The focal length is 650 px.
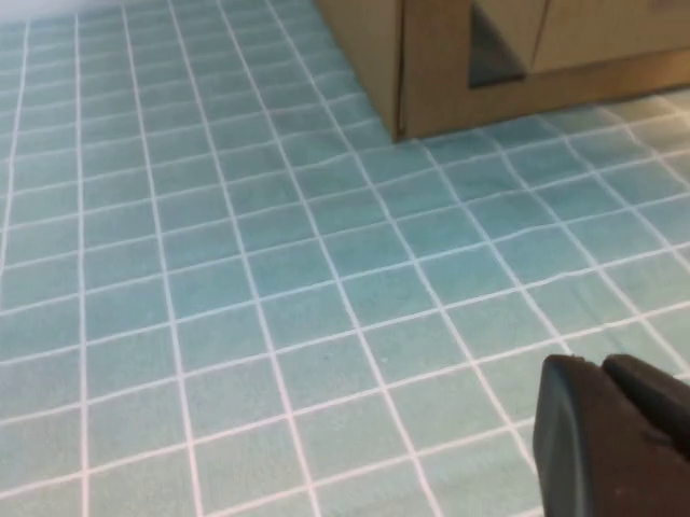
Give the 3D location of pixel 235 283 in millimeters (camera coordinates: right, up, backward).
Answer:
(-60, -10, -378)

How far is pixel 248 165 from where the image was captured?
46.4 cm

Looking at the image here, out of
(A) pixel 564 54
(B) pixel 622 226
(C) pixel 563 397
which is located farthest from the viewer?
(B) pixel 622 226

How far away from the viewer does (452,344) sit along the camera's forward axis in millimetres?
337

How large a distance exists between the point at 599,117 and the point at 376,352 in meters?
0.272

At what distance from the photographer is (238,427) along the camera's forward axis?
1.008 ft

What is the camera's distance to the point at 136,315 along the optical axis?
364 mm

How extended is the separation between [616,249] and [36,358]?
32.7 centimetres

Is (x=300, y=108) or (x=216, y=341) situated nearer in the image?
(x=216, y=341)

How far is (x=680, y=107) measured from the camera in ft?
1.589

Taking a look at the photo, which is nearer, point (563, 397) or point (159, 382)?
point (563, 397)

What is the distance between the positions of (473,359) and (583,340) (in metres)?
0.058

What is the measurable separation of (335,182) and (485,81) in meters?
0.125

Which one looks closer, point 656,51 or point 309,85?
point 656,51

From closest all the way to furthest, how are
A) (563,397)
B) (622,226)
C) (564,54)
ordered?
1. (563,397)
2. (564,54)
3. (622,226)

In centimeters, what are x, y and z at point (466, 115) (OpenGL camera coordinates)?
(9.1, 10.8, -46.7)

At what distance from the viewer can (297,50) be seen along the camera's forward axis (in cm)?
58.6

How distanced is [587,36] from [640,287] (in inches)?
5.95

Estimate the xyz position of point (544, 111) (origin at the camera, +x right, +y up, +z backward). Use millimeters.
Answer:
(153, 116, -487)

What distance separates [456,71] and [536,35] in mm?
169

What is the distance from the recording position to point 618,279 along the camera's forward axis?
14.38 inches

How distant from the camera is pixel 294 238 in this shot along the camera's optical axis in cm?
40.5

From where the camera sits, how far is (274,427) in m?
0.306
